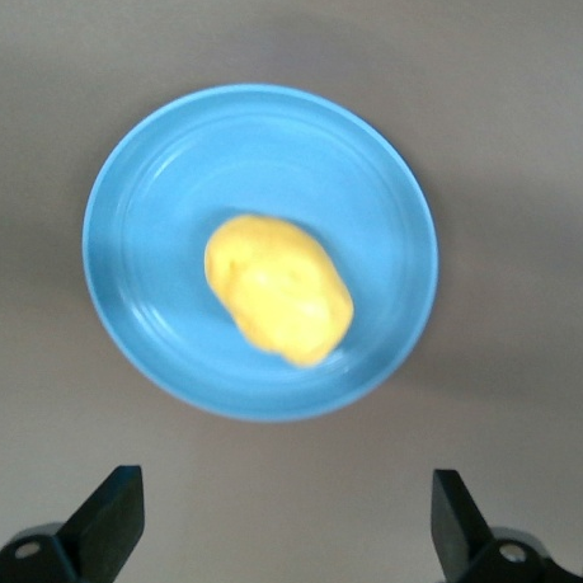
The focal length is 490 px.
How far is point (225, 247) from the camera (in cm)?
25.6
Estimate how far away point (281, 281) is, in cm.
25.4
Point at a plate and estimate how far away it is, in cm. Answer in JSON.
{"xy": [226, 151], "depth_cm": 26.3}
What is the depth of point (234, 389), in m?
0.31
